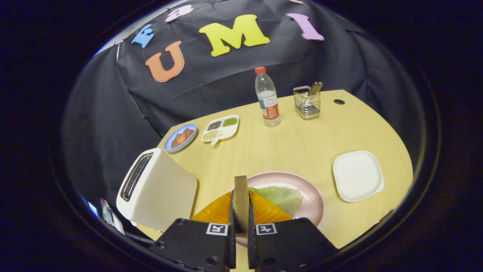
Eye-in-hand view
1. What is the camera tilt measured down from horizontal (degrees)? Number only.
38
